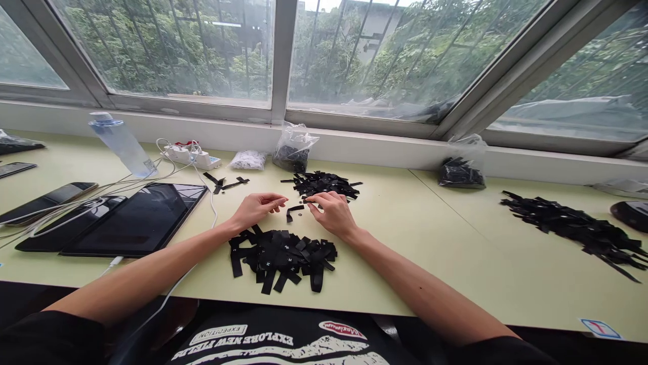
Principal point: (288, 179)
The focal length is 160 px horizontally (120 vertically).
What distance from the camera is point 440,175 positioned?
614 millimetres

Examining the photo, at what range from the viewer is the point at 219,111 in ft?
2.023

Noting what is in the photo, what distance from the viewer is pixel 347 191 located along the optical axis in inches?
19.16

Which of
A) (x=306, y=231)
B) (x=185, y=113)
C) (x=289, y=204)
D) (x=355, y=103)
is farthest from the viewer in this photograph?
(x=355, y=103)

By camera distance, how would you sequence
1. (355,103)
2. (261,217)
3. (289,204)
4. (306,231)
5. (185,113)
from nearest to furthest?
(261,217) → (306,231) → (289,204) → (185,113) → (355,103)

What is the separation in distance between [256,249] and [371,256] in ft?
0.722

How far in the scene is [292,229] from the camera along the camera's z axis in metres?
0.371

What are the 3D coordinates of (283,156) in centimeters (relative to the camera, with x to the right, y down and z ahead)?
(-1.5, -9.5, 50.0)

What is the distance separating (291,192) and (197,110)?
57.2cm

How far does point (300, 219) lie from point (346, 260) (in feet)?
0.461

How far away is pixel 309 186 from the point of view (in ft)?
1.631

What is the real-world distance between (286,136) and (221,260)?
0.420m

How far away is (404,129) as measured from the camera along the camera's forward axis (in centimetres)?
66.3

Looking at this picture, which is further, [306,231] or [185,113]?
[185,113]

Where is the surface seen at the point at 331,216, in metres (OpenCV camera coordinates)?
(0.093, 0.106, 0.339)

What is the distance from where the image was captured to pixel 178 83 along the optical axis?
355.4 cm

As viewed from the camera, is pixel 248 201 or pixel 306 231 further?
pixel 306 231

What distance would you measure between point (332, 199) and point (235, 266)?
255 mm

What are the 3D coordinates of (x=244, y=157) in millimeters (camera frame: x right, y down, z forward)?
(-154, -101, 562)

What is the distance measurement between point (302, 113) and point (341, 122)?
17.5 centimetres

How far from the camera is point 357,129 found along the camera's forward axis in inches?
26.83

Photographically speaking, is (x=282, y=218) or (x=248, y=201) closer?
(x=248, y=201)

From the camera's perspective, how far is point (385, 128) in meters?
0.666
